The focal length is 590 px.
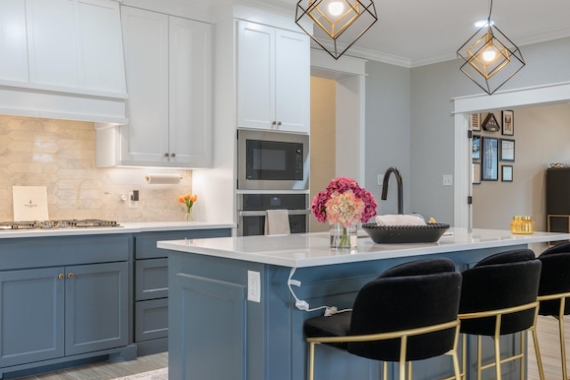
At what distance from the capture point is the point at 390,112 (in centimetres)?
642

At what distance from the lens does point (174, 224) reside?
4.25 metres

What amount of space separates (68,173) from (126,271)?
0.92 metres

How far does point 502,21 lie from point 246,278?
12.7ft

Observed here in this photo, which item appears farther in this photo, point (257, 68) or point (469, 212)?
point (469, 212)

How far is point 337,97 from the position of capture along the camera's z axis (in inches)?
247

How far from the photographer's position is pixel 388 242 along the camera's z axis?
2.85m

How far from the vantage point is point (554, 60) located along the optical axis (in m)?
5.39

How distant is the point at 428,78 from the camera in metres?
6.43

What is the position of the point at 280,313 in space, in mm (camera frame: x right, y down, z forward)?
(-19, 477, 2281)

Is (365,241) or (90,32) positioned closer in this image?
(365,241)

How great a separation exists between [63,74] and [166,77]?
31.2 inches

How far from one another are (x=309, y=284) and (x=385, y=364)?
1.87ft

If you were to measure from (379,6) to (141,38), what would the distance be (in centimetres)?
188

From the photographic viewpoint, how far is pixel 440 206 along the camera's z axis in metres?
6.34

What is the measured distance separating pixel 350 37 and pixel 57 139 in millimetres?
2934

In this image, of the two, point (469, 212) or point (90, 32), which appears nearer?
point (90, 32)

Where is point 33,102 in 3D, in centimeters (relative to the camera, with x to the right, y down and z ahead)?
(-161, -56, 378)

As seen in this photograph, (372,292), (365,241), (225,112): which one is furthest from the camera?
(225,112)

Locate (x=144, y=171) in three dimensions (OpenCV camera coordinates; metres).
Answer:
(-1.11, -0.14, 4.67)

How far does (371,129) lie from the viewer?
20.4 feet

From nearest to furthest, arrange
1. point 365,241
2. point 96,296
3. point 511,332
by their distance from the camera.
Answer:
point 511,332 → point 365,241 → point 96,296

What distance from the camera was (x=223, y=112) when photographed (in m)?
4.60
